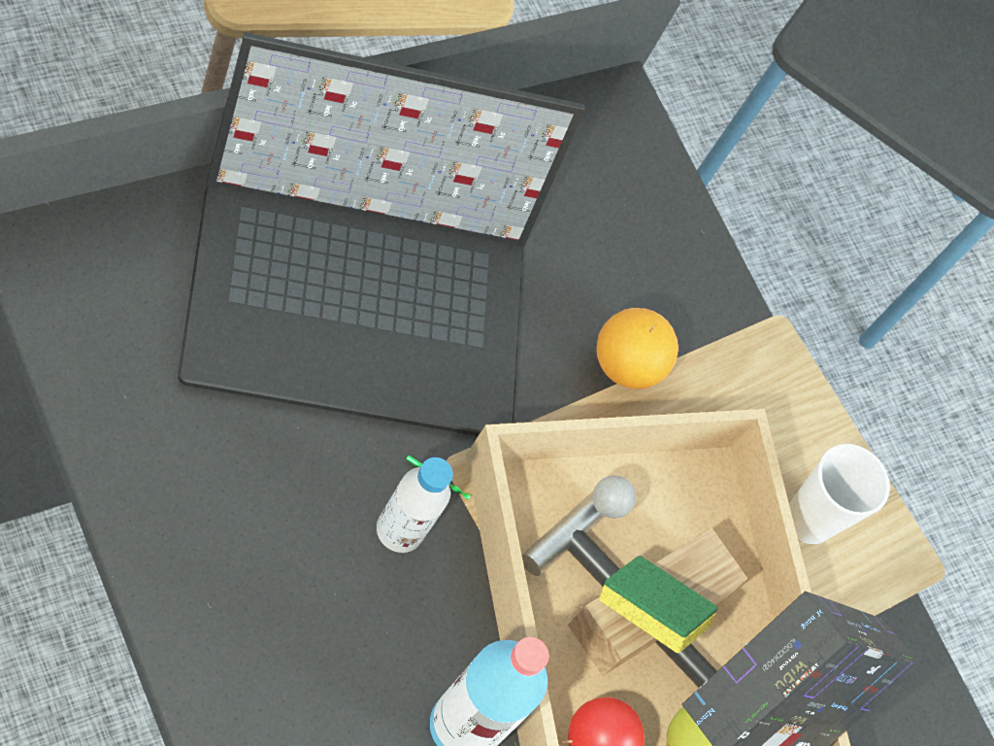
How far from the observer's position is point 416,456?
6.479 ft

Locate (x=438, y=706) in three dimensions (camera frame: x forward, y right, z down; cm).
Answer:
(183.7, -5.4, 30.9)

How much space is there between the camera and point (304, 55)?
1.89 meters

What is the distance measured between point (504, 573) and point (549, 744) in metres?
0.18

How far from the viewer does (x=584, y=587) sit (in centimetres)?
195.9

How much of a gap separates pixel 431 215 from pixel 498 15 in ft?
2.64

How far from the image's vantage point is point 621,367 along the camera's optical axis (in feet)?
6.63

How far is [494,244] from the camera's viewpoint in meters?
2.09

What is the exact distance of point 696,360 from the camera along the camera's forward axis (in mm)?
2114

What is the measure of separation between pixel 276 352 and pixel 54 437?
23.3cm

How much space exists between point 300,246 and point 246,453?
0.768ft

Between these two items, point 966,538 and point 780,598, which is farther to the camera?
point 966,538

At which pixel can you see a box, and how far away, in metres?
(802, 678), 1.690 metres

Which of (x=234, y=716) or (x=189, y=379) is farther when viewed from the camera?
(x=189, y=379)

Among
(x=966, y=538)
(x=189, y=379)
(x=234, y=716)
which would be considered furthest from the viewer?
(x=966, y=538)

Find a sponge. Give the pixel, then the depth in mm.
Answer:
(658, 603), 1869 mm

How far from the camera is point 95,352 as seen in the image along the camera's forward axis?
1928 millimetres

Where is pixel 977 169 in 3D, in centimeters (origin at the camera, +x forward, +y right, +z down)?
(291.1, 70.4, -29.8)

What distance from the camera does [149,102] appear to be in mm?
3111
